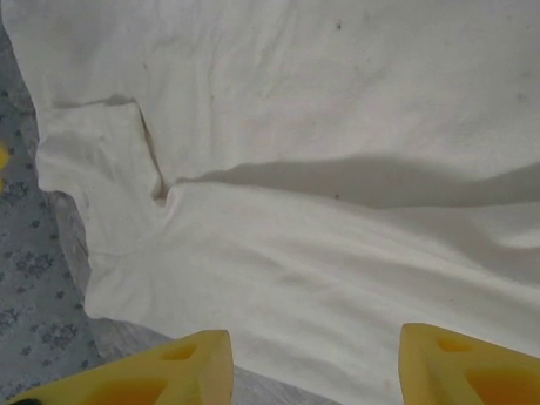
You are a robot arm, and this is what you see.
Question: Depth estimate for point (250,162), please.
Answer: 0.26 m.

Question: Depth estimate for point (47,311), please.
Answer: 0.73 m.

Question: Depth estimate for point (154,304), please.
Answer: 0.46 m.

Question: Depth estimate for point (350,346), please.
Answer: 0.24 m.

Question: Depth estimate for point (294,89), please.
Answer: 0.21 m.

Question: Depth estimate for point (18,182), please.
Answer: 0.72 m.

